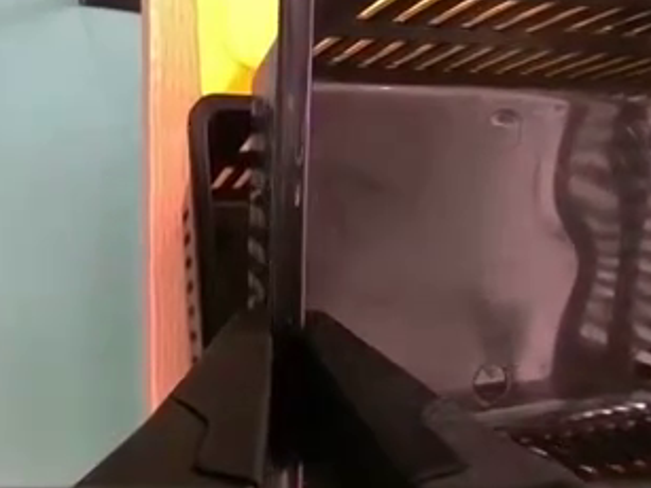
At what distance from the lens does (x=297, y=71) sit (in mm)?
96

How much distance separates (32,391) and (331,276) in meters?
0.20

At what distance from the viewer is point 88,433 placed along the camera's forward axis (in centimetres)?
31.8

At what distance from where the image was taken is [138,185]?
348 millimetres

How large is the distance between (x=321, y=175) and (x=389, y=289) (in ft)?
0.11

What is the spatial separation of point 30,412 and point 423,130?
231 millimetres

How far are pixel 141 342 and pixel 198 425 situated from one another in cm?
28.2

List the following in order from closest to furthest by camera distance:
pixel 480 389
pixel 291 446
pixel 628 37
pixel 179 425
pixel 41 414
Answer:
pixel 179 425
pixel 291 446
pixel 628 37
pixel 480 389
pixel 41 414

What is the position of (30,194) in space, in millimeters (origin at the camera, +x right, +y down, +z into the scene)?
(-144, -24, 321)

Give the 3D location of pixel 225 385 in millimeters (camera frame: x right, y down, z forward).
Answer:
(-12, 16, 78)

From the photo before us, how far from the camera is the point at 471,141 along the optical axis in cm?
18.7

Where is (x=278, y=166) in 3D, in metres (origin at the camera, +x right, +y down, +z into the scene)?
(-0.007, -0.011, 0.098)

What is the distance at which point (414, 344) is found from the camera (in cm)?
18.5

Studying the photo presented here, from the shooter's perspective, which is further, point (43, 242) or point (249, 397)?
point (43, 242)

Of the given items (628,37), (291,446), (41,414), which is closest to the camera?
(291,446)

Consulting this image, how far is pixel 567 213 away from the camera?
0.664 feet

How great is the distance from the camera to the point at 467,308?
19.1 cm

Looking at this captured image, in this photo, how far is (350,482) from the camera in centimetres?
7.5

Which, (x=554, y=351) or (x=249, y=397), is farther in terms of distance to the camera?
(x=554, y=351)

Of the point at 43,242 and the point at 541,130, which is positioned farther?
the point at 43,242

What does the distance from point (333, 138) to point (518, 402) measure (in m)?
0.09

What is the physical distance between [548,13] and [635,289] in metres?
0.11

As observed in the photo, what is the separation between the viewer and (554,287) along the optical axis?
203 mm
